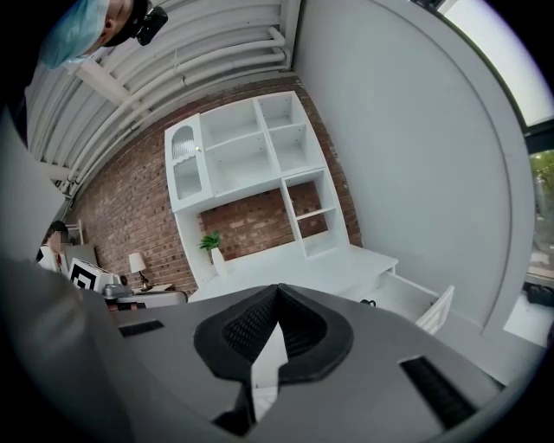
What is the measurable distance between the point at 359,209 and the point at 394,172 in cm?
51.4

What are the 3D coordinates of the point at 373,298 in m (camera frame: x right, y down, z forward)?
(0.398, 0.330, 0.438)

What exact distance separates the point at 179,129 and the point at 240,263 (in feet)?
3.691

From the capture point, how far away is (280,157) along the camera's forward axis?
39.65 inches

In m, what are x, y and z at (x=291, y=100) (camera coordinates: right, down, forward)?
(0.095, -0.962, 0.837)

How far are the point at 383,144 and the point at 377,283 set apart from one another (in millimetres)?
766

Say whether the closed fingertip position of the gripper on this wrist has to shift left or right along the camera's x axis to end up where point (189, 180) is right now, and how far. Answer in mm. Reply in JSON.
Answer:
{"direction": "left", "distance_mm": 586}

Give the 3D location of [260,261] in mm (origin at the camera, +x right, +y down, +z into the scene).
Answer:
(-151, 324, 990)

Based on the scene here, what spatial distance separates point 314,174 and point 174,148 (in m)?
1.009

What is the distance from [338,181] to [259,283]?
3.474ft

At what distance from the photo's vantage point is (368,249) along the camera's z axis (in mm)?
1096

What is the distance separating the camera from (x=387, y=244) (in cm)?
83.2

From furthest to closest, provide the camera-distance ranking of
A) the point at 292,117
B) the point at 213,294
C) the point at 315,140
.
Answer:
the point at 292,117
the point at 315,140
the point at 213,294

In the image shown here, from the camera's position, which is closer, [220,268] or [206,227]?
[220,268]

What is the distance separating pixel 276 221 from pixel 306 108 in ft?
3.939

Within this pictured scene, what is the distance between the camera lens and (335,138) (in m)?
1.036

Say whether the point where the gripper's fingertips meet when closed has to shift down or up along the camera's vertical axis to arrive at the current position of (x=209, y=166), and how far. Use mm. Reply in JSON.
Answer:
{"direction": "up", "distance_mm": 411}

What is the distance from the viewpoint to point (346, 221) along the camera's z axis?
1.143m

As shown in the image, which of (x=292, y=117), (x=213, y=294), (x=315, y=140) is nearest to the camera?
(x=213, y=294)

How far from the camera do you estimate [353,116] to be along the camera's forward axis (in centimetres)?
71.4

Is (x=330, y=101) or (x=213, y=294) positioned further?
(x=330, y=101)

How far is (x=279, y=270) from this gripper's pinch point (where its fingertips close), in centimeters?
69.0

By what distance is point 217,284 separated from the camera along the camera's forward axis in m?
0.766

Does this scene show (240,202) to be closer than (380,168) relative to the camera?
No

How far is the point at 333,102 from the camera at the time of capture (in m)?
0.823

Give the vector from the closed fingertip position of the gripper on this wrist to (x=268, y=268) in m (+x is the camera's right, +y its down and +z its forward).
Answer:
(-0.062, 0.261, 0.712)

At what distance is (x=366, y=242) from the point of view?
1106 millimetres
